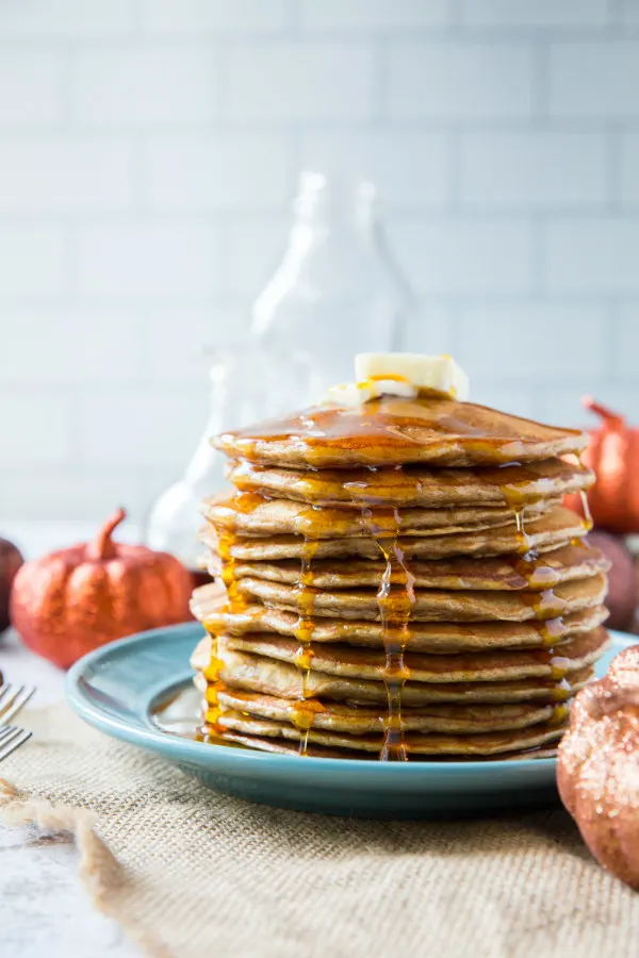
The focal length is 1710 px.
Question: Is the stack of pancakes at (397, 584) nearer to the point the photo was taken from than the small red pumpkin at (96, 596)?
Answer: yes

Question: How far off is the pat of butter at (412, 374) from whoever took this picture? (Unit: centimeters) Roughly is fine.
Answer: approx. 57 centimeters

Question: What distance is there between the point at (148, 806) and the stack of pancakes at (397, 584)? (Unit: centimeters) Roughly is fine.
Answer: approx. 10 centimeters

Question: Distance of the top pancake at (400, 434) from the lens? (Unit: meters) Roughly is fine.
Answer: approx. 0.53 meters

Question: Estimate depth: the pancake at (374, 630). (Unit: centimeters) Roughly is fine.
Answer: approx. 52 centimeters

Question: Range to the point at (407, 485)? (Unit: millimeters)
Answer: approx. 519 millimeters

